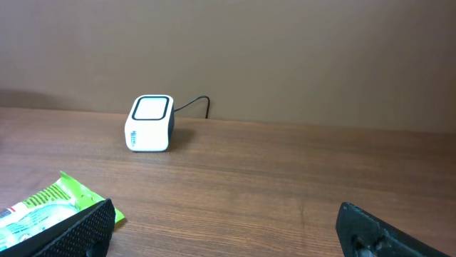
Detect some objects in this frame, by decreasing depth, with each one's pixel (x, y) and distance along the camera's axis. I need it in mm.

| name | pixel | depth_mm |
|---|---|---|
| white box-shaped device | [149, 126] | 469 |
| green plastic snack bag | [67, 197] | 339 |

